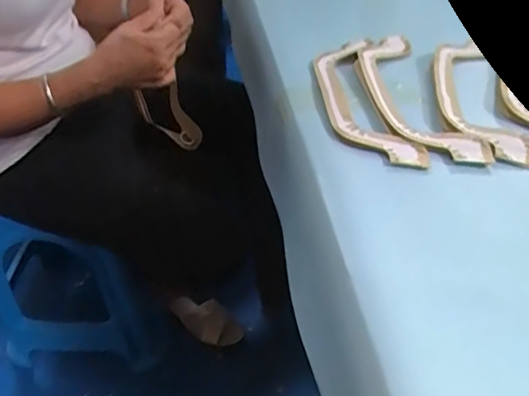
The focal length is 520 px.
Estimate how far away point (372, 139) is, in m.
0.573
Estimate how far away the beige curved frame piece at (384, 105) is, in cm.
57.6
